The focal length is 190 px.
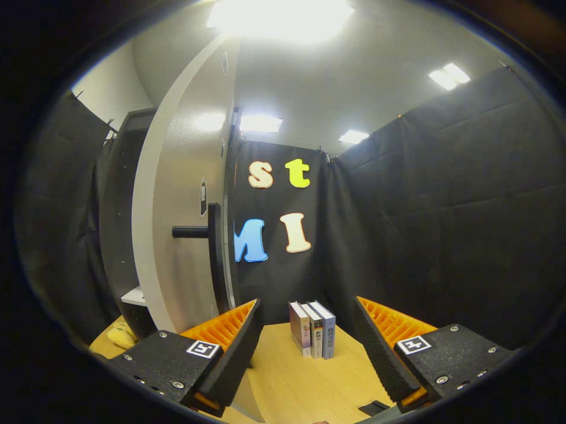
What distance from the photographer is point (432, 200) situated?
59.8 cm

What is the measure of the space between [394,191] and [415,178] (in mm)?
150

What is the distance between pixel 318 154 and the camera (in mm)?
1523

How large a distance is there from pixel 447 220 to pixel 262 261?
3.330ft

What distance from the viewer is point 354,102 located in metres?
2.058

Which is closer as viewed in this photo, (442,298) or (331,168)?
(442,298)

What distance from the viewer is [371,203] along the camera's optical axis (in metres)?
0.981

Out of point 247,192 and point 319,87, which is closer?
point 247,192

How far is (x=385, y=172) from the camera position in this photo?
0.873 metres

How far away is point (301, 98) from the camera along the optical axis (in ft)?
7.007

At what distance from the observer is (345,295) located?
97.9 cm

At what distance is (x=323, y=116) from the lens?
2.499 meters

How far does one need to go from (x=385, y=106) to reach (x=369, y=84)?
21.58 inches

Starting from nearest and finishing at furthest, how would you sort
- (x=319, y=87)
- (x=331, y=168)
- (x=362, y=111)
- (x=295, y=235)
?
(x=295, y=235) < (x=331, y=168) < (x=319, y=87) < (x=362, y=111)

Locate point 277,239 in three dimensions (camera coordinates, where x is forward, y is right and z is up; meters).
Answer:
(1.183, -0.037, -0.198)

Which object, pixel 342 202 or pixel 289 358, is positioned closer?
pixel 289 358

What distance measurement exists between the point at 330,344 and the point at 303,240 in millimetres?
797

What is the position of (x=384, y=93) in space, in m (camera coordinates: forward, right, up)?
(1.754, 1.268, 1.806)

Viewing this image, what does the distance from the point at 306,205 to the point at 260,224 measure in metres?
0.366

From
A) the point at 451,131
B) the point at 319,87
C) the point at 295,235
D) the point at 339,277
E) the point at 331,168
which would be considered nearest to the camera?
the point at 451,131

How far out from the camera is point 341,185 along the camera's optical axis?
1279mm

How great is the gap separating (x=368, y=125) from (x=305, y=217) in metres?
2.429

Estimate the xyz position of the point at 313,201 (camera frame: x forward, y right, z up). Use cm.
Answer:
(134.3, 22.4, 8.5)
